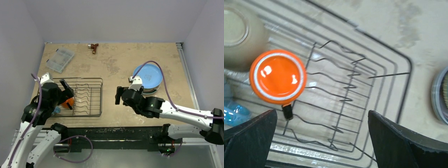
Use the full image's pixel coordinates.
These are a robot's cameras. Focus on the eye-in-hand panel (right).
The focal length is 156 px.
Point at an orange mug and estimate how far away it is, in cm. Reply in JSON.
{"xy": [278, 77], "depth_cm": 22.9}
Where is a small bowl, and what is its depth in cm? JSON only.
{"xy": [229, 31], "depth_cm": 22.4}
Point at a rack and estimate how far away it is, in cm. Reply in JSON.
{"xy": [405, 91], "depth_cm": 45.7}
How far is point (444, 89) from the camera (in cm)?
45.5
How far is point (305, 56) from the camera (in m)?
0.352
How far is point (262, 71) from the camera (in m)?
0.220
